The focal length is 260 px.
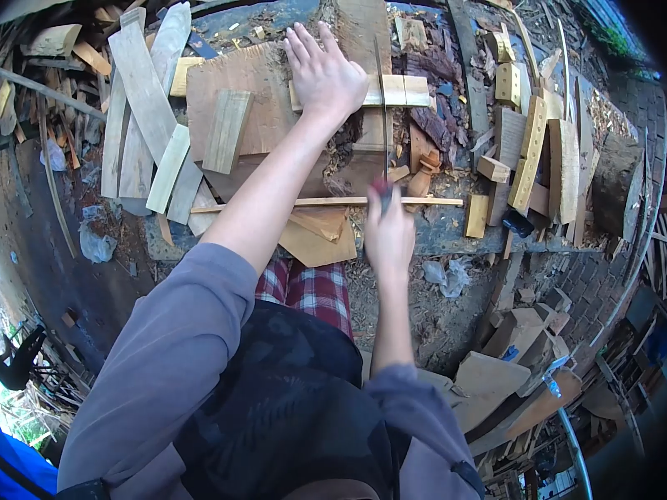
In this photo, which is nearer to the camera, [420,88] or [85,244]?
[420,88]

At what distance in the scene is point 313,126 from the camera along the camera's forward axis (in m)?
0.263

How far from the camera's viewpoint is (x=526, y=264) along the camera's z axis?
4.534 feet

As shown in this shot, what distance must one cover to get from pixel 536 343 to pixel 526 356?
0.135m

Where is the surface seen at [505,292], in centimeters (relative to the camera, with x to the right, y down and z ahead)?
(111.3, 26.0, 135.7)

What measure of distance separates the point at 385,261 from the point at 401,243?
0.034 metres

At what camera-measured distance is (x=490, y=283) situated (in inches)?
58.16

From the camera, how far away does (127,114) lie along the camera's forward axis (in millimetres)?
381

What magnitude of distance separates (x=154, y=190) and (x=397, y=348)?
1.795ft

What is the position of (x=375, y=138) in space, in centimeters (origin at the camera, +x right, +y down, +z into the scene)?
(6.6, -16.9, 35.9)

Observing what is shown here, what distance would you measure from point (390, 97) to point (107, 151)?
25.28 inches

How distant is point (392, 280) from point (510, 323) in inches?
55.84

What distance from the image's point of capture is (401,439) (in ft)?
0.690

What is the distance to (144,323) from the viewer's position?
0.499 ft

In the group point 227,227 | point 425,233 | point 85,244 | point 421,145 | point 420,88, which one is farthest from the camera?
point 85,244

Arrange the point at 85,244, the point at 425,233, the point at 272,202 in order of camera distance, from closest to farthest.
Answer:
the point at 272,202, the point at 425,233, the point at 85,244

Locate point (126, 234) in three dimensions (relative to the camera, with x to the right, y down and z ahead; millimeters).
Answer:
(-1178, -96, 1110)

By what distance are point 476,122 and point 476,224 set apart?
25.7cm

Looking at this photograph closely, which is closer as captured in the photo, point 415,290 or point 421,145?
point 421,145

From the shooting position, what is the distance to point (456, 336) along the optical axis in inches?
66.01

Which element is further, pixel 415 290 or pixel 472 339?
pixel 472 339

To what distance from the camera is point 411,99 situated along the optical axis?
301 mm

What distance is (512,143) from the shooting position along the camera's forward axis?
462 millimetres
